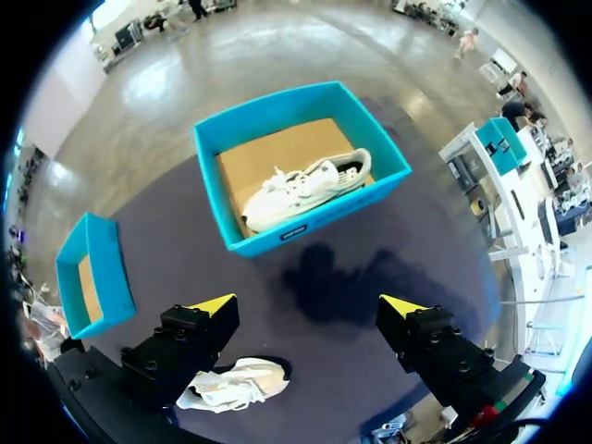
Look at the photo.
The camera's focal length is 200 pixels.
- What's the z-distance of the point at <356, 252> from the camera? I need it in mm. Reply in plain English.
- Seen from the camera, the point at <356, 252> lies at a depth of 437 millimetres.
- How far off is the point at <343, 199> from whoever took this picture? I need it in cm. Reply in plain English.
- The camera sees the point at <343, 199> at a depth of 31.5 centimetres.
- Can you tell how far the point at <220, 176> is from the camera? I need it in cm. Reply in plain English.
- From the viewpoint of this photo, the point at <220, 176> is 44.1 centimetres away.
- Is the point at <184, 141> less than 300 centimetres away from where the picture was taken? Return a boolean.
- true
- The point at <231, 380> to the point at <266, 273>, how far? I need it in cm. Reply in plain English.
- Measured point to point, the point at <231, 380> and the point at <266, 273> are 25.6 centimetres apart.
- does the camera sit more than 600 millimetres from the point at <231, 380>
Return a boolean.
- false
